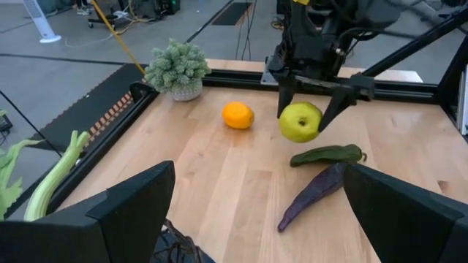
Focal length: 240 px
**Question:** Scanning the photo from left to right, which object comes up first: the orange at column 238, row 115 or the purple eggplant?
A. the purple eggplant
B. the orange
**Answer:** B.

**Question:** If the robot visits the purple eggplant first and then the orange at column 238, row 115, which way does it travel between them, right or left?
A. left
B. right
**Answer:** A.

